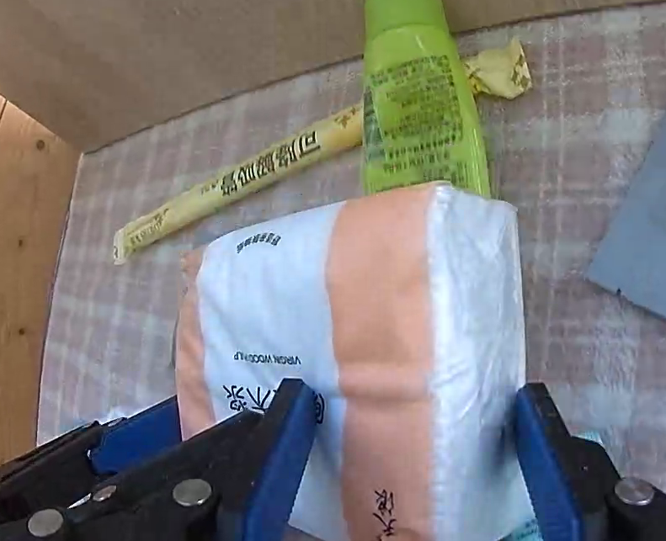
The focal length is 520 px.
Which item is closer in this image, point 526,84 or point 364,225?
point 364,225

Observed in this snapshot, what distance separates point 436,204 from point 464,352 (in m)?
0.031

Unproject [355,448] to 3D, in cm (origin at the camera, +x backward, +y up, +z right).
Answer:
(-11.4, -4.1, 0.4)

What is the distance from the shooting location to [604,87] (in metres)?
0.141

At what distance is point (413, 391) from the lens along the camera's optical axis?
0.104 m

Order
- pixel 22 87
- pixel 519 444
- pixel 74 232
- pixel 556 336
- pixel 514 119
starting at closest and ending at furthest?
pixel 519 444, pixel 556 336, pixel 514 119, pixel 22 87, pixel 74 232

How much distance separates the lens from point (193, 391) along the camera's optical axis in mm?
157

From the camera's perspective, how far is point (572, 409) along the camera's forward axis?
5.13 inches

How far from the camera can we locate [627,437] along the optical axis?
0.386 ft

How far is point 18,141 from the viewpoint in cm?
38.8

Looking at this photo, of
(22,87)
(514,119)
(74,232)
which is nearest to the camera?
(514,119)

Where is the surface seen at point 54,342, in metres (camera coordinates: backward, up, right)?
(-0.397, -0.062, -0.242)

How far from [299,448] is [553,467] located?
5.5 cm

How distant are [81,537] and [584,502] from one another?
0.086 m

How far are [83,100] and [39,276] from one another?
0.540 ft

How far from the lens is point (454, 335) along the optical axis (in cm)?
10.3

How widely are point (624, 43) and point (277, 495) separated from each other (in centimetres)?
16.5

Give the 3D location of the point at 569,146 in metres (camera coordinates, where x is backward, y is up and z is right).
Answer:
(-0.147, 0.039, 0.073)

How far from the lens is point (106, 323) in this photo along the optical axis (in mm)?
332

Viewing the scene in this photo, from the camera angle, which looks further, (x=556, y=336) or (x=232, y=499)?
(x=556, y=336)

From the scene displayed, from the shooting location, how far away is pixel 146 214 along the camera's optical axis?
32.4cm

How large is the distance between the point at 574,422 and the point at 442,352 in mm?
58
